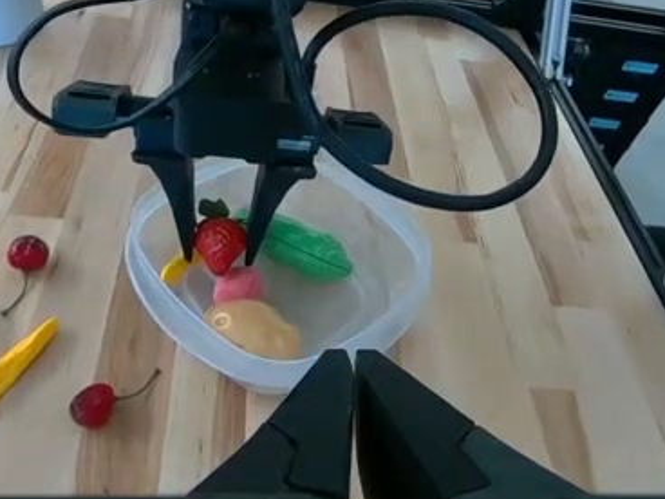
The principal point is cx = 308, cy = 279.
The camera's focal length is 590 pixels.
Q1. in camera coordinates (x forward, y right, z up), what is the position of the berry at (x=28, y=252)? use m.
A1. (0.369, -0.177, 0.017)

